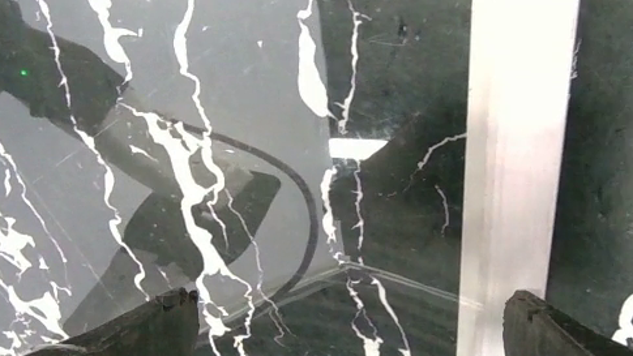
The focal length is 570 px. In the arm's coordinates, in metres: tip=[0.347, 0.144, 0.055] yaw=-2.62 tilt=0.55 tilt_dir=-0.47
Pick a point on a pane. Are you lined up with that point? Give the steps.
Pane: pixel (46, 46)
Going straight down, the gripper lands at: (390, 239)
Gap right in the image ≈ -0.122 m
Gap up in the image ≈ 0.059 m
Image right, in the arm's axes = (cos(yaw), sin(yaw)) = (cos(-2.62), sin(-2.62)) = (-0.867, -0.498)
Image up, in the arm's axes = (-sin(yaw), cos(yaw)) = (0.498, -0.867)
Move = gap right · image right + gap up · image up = -0.122 · (-0.867, -0.498) + 0.059 · (0.498, -0.867) = (0.135, 0.010) m
Goal = tip + move = (0.347, 0.144) + (0.135, 0.010) = (0.482, 0.154) m
Length of the move = √(0.135² + 0.010²) = 0.135 m
Lined up (within 0.02 m)? 0.135 ≥ 0.02, so no
